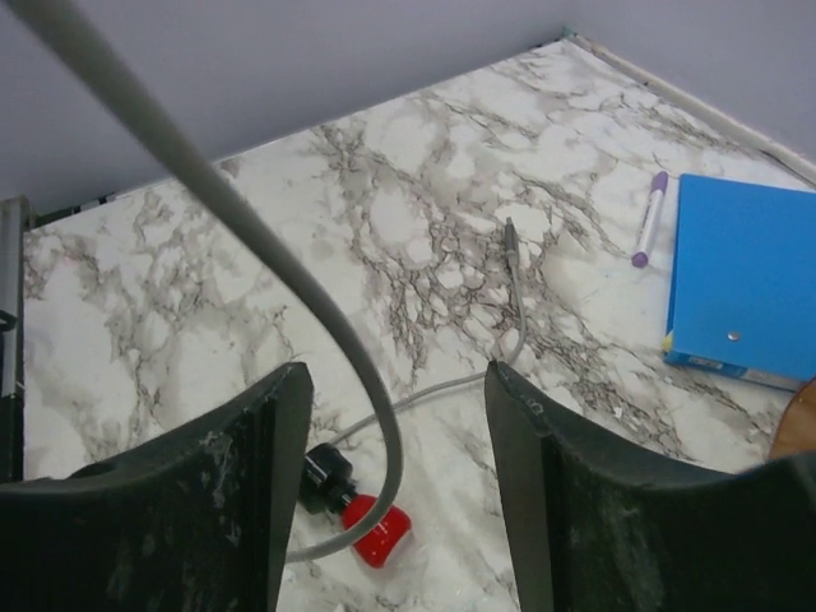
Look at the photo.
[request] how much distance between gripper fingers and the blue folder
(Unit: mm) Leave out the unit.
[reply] 362
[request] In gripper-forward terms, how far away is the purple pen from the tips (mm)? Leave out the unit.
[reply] 323
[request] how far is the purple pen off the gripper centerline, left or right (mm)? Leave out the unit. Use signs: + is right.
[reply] 248
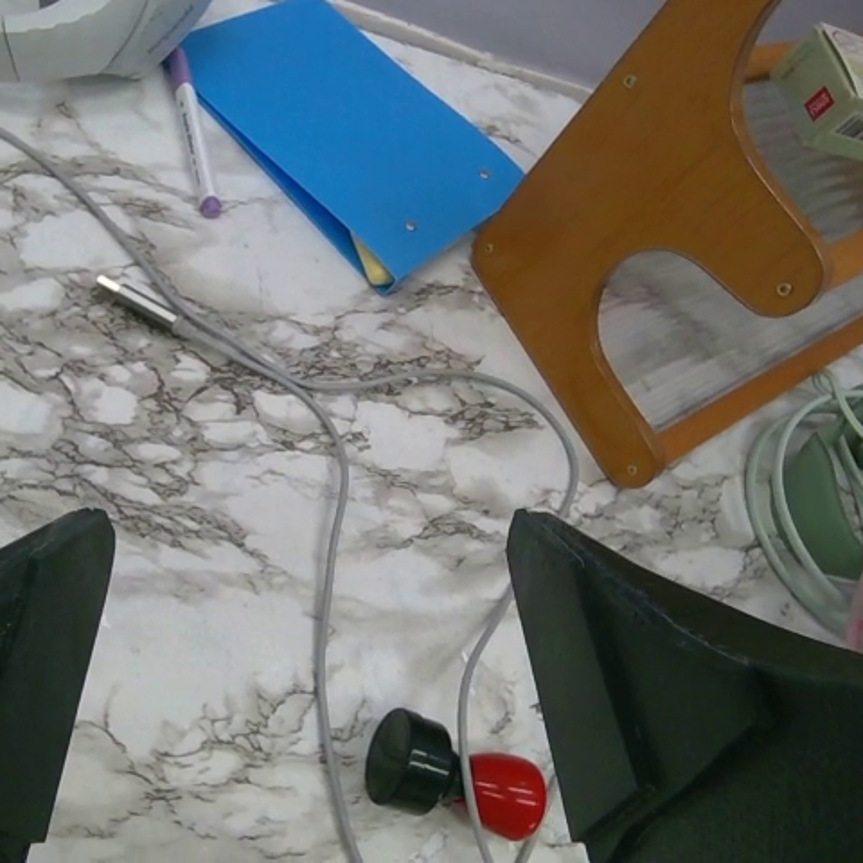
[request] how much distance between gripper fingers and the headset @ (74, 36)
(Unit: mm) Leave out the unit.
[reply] 344
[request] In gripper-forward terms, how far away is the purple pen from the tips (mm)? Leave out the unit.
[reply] 386
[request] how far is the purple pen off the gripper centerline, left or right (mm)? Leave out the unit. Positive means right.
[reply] -96
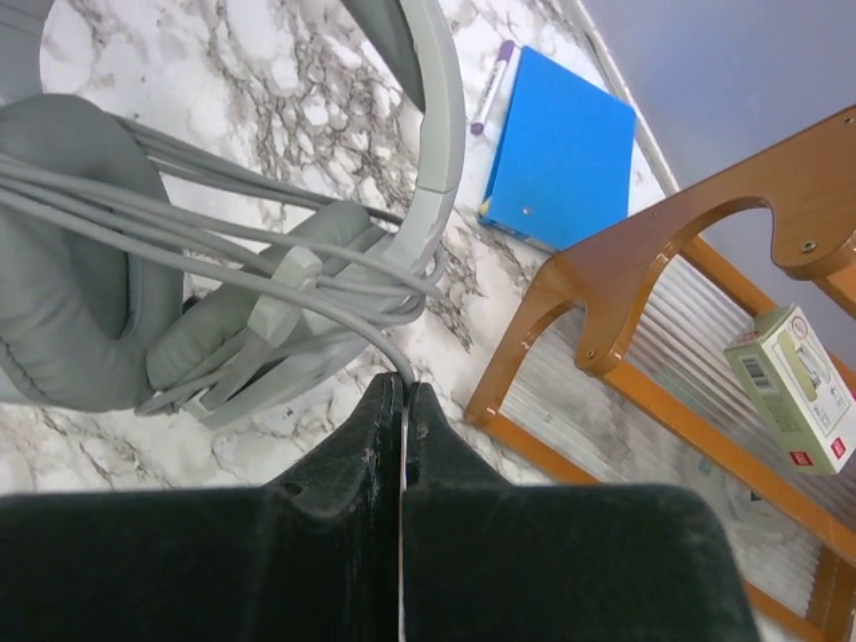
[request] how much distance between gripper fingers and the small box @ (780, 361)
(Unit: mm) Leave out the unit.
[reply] 332
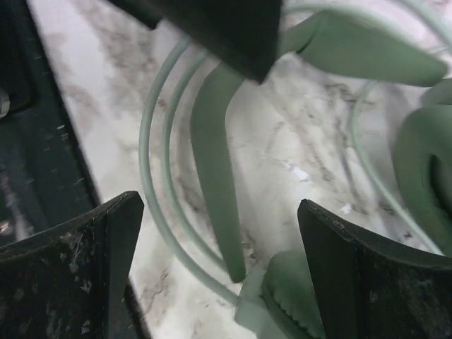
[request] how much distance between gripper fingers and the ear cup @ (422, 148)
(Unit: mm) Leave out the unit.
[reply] 127
